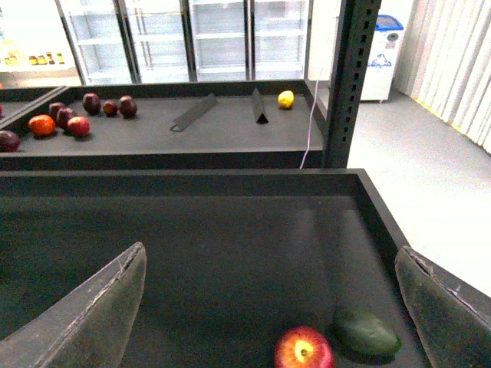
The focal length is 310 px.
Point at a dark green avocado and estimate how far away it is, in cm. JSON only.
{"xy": [367, 332], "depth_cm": 44.6}
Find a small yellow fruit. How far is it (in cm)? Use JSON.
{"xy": [285, 99], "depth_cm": 131.9}
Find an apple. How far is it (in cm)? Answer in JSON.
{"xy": [304, 349], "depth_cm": 40.6}
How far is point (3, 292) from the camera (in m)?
0.568
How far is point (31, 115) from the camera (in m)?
1.227
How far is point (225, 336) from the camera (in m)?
0.493
